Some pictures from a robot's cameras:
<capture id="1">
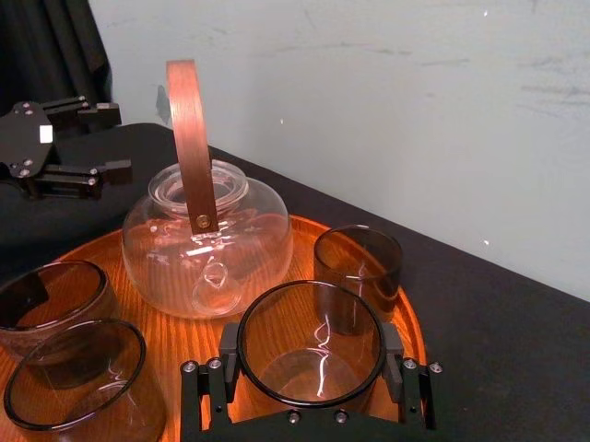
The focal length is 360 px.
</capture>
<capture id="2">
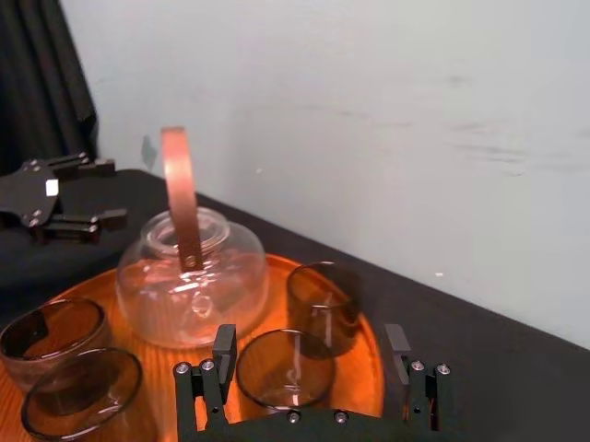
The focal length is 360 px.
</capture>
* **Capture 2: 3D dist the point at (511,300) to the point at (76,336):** 412 millimetres
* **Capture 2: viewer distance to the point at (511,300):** 367 millimetres
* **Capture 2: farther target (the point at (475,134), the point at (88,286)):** The point at (88,286)
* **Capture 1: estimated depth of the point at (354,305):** 187 millimetres
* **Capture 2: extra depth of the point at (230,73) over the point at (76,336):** 226 millimetres
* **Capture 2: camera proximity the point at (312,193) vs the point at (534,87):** The point at (534,87)
